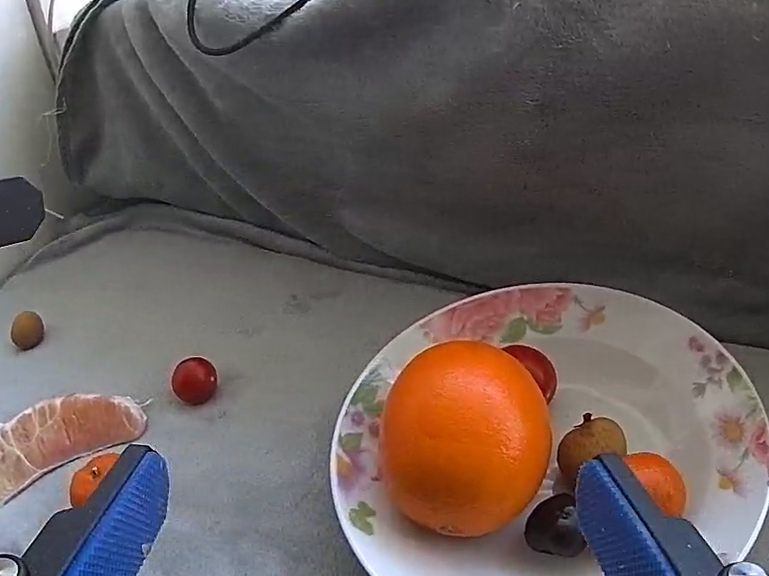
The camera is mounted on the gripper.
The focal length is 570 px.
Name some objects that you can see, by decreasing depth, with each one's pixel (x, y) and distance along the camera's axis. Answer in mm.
brown longan: [27, 329], 359 mm
red cherry tomato: [194, 380], 290 mm
red cherry tomato: [538, 364], 240 mm
dark purple grape: [551, 529], 186 mm
large orange fruit: [466, 445], 180 mm

